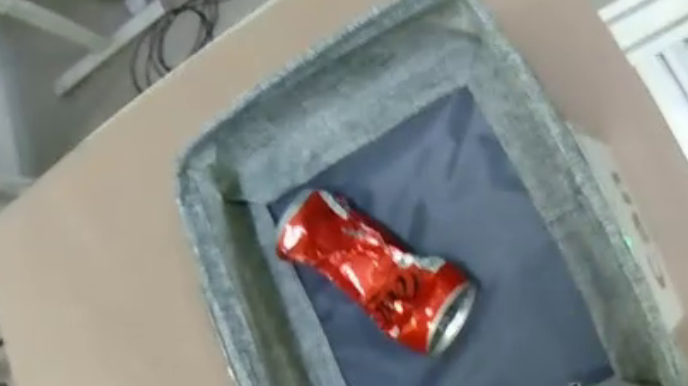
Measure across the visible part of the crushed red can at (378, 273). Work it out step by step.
Real span ~ 12.7 cm
Endpoints: (281, 215), (463, 325)
Apparent span = sqrt((463 - 281)**2 + (325 - 215)**2) = 213 px
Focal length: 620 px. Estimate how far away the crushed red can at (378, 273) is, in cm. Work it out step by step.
Depth = focal length * real span / apparent span = 620 * 12.7 / 213 = 37.0 cm
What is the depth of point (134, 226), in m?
0.51
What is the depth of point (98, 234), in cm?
52.7
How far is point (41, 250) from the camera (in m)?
0.56
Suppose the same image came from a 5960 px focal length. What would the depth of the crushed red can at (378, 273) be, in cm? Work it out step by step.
Depth = focal length * real span / apparent span = 5960 * 12.7 / 213 = 355.4 cm
